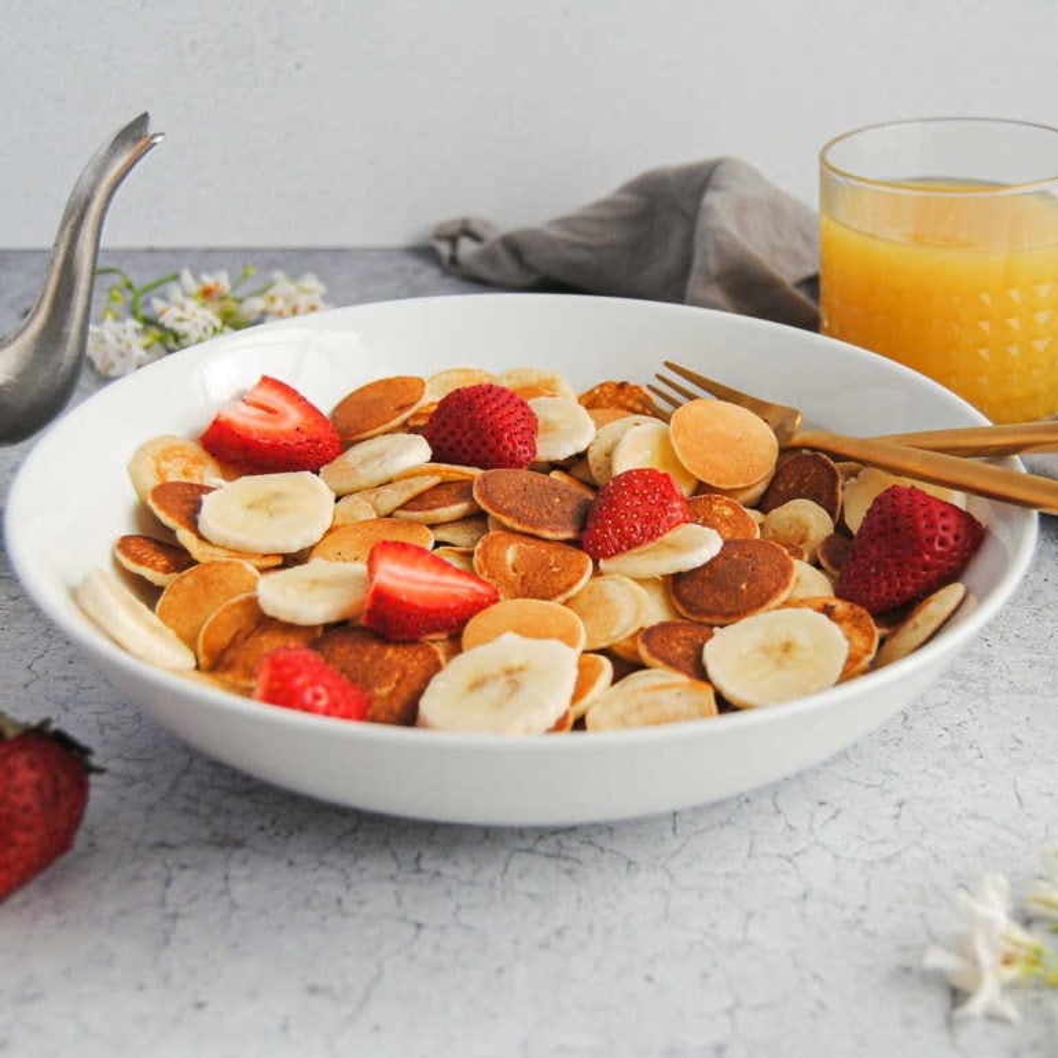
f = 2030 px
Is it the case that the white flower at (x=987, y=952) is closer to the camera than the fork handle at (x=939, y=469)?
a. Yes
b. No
a
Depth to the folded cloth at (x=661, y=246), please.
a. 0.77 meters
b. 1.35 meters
a
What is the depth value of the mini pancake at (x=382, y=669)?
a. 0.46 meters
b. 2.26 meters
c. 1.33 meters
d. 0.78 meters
a
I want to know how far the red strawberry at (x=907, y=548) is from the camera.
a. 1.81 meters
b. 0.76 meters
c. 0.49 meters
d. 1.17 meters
c
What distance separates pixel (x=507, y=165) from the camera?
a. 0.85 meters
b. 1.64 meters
a
